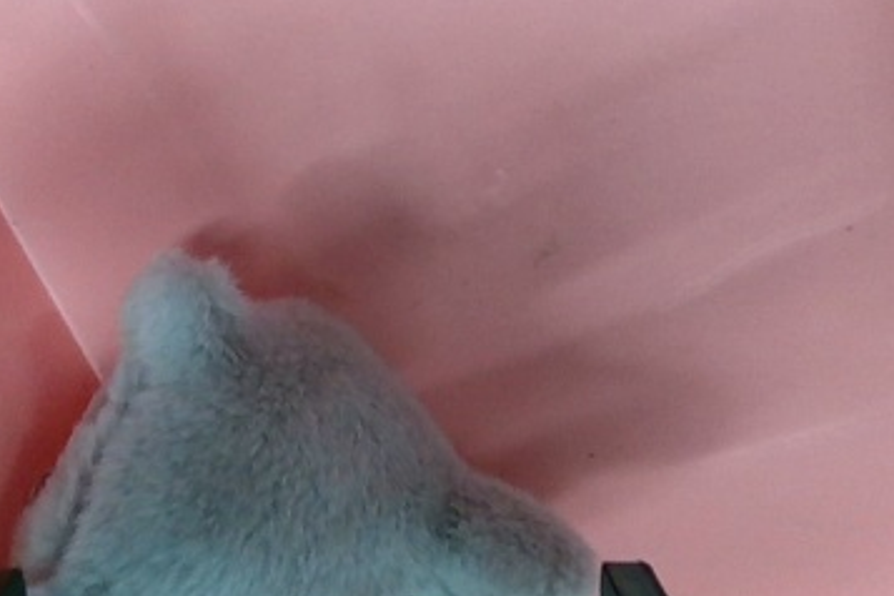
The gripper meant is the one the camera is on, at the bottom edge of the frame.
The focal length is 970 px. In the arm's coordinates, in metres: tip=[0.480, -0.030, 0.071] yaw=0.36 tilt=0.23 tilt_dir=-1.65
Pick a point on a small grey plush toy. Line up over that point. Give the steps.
Small grey plush toy: at (254, 527)
Spot straight below the gripper: (325, 537)
Gap right in the picture ≈ -0.013 m
Gap up in the picture ≈ 0.003 m
Picture right, in the arm's axes = (cos(yaw), sin(yaw)) = (cos(0.36), sin(0.36)) = (0.936, 0.352)
Picture up, in the arm's axes = (-sin(yaw), cos(yaw)) = (-0.352, 0.936)
Move = gap right × picture right + gap up × picture up = -0.013 × (0.936, 0.352) + 0.003 × (-0.352, 0.936) = (-0.013, -0.002) m
New position = tip + move = (0.480, -0.030) + (-0.013, -0.002) = (0.467, -0.032) m
Distance to move = √((-0.013)² + (-0.002)²) = 0.013 m
Lined up before the move (within 0.02 m)? 0.013 < 0.02, so yes
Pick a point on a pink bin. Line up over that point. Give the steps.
Pink bin: at (654, 13)
Spot straight below the gripper: (325, 537)
Gap right in the picture ≈ 0.063 m
Gap up in the picture ≈ 0.086 m
Picture right, in the arm's axes = (cos(yaw), sin(yaw)) = (cos(0.36), sin(0.36)) = (0.936, 0.352)
Picture up, in the arm's axes = (-sin(yaw), cos(yaw)) = (-0.352, 0.936)
Move = gap right × picture right + gap up × picture up = 0.063 × (0.936, 0.352) + 0.086 × (-0.352, 0.936) = (0.029, 0.103) m
New position = tip + move = (0.480, -0.030) + (0.029, 0.103) = (0.509, 0.073) m
Distance to move = √(0.029² + 0.103²) = 0.107 m
Lined up before the move (within 0.02 m)? 0.107 ≥ 0.02, so no
